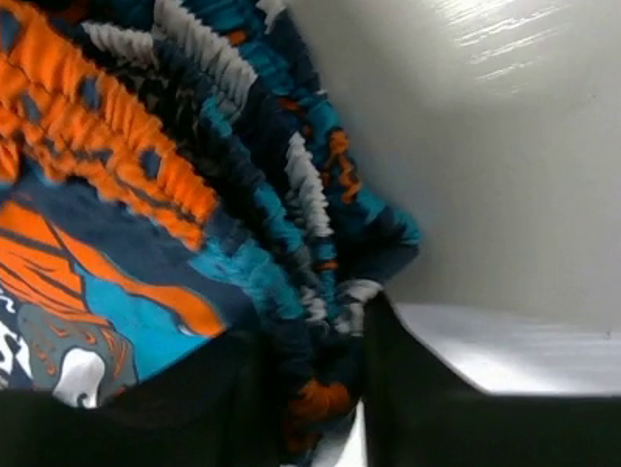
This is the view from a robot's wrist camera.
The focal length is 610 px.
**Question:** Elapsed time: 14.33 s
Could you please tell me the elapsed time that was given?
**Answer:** The elapsed time given is 14.33 s.

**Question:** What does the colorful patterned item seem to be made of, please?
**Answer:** It seems to be made of soft woven fabric, gathered in places.

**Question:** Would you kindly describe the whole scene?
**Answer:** A crumpled piece of patterned fabric in navy, teal, orange and grey fills the left side and middle of the view, with ruffled, gathered bands along its folds. Dark gripper jaws reach in from the bottom edge around part of the fabric. To the right is a smooth, pale surface with some bright reflections.

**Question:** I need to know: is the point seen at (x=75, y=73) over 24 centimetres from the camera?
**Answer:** Nope

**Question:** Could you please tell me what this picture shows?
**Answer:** It shows a close-up of a bunched-up, colorful patterned fabric item with gathered edges, next to a pale, shiny surface, with dark gripper jaws at the bottom.

